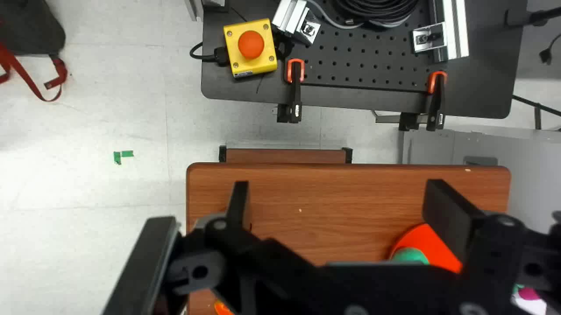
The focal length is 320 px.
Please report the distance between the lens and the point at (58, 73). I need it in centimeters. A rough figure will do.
112 cm.

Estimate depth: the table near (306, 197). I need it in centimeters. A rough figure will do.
55 cm.

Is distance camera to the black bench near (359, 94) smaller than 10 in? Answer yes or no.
No.

